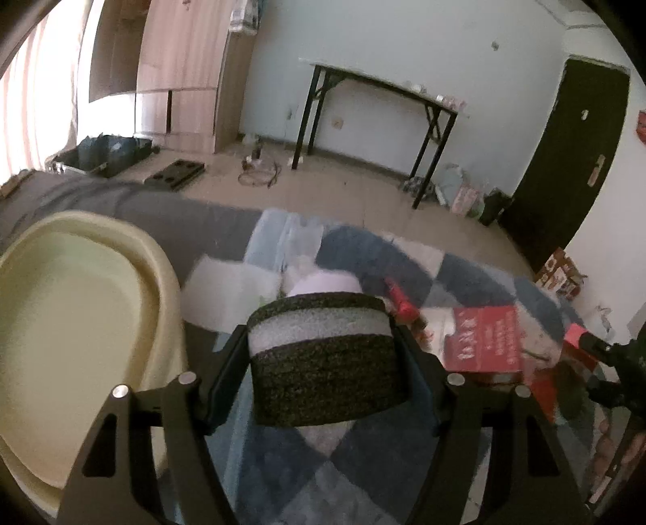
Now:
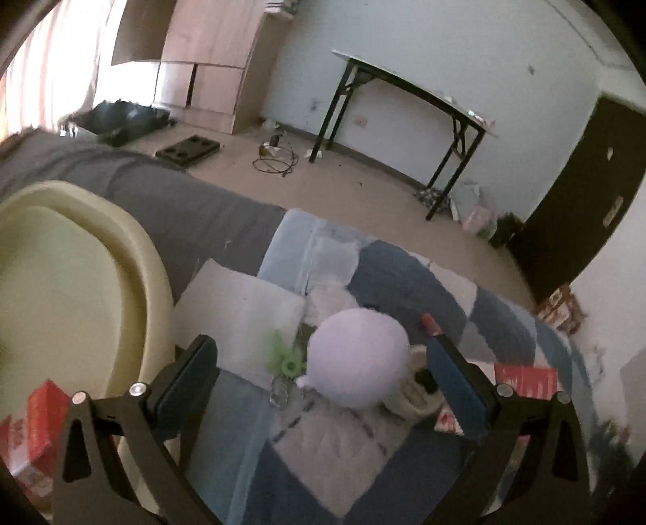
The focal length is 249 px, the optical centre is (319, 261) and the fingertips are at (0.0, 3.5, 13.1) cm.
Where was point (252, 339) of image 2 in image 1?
[242, 308]
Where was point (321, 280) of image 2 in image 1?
[294, 259]
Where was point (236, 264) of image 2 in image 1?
[226, 256]
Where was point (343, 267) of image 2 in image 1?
[311, 247]
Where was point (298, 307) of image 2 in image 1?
[276, 281]
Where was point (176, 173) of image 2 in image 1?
[168, 194]
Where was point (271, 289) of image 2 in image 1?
[254, 271]
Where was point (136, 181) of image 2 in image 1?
[135, 204]
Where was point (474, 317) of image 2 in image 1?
[441, 278]
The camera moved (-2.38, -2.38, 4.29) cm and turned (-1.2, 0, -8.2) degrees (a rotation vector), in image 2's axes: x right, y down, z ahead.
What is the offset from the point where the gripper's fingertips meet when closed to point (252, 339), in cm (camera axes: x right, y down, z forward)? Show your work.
Same point in image 1: (242, 308)
Lens distortion: small
Without the rotation = (242, 308) rotated by (1.2, 0, 8.2) degrees = (237, 291)
Shift in y = 291 - 339 = -48 px
Pixels from centre = 291 - 261 = 30 px
Depth = (focal length * move down - pixels from centre * move ahead) / shift = (249 * (-2.38) - 30 * 4.29) / (-48) = (-592.62 - 128.7) / (-48) = -721.32 / (-48) = 15.0 cm
Right of the camera: about -4.3 cm
Down from the camera: about 5.0 cm
From the fingertips = (right, down, depth) - fingertips = (-4.3, 5.0, 15.0) - (0.0, 3.5, 13.1) = (-4.3, 1.5, 1.9) cm
Between the fingers? no
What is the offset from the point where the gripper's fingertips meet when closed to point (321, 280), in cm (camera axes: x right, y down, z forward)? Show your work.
Same point in image 1: (294, 259)
Lens distortion: small
Without the rotation = (294, 259) rotated by (1.2, 0, 8.2) degrees = (295, 250)
Shift in y = 250 - 280 = -30 px
Pixels from centre = 250 - 261 = -11 px
Depth = (focal length * move down - pixels from centre * move ahead) / shift = (249 * (-2.38) - (-11) * 4.29) / (-30) = (-592.62 - (-47.19)) / (-30) = -545.43 / (-30) = 18.2 cm
Right of the camera = (x - centre x) * depth / focal length = (321 - 319) * 18.2 / 249 = 0.1 cm
Down from the camera = (y - centre y) * depth / focal length = (280 - 261) * 18.2 / 249 = 1.4 cm
From the fingertips = (right, down, depth) - fingertips = (0.1, 1.4, 18.2) - (0.0, 3.5, 13.1) = (0.1, -2.1, 5.1) cm
Between the fingers? no
